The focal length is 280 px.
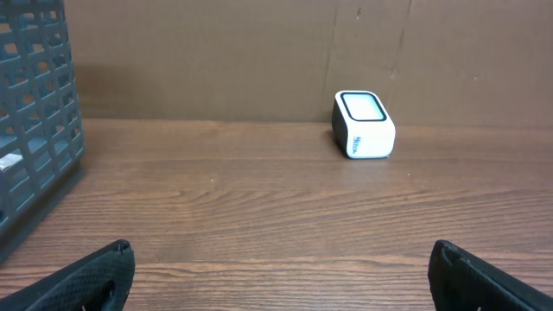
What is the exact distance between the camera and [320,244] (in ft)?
1.06

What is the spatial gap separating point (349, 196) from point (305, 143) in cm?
16.8

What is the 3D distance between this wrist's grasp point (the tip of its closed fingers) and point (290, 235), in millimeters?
247

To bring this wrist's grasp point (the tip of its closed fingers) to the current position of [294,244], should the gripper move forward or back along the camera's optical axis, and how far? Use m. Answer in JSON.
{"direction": "forward", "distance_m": 0.226}

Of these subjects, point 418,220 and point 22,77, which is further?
point 418,220

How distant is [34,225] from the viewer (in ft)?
1.04

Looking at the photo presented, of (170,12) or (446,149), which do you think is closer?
(170,12)

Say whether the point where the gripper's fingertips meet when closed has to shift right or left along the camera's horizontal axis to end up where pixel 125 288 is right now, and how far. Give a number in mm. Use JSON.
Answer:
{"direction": "left", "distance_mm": 49}

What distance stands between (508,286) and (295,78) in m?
0.56

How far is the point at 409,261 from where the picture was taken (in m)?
0.31

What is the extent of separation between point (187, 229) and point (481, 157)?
0.54m

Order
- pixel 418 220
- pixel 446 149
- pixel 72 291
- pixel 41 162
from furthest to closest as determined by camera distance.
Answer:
pixel 446 149 > pixel 418 220 > pixel 41 162 > pixel 72 291

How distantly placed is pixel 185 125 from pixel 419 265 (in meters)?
0.56

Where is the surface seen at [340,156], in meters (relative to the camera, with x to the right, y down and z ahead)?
(0.114, 0.001, 0.505)

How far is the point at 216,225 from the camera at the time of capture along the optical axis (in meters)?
0.34

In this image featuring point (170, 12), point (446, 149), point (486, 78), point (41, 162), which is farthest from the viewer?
point (486, 78)

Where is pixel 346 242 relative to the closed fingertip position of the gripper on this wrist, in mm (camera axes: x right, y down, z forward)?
(83, 67, 234)

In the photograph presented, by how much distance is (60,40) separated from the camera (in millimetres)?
320

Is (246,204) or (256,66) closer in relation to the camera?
(246,204)

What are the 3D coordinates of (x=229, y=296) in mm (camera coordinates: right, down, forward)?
(-45, 132, 262)

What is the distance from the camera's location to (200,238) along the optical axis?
32.0 centimetres

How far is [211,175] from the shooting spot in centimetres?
43.0

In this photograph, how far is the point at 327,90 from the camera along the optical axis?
1.996 ft

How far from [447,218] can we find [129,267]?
0.40m

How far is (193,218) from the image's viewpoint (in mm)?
348

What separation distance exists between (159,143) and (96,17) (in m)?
0.27

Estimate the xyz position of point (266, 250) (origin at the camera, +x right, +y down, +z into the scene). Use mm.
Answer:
(-12, 104, 312)
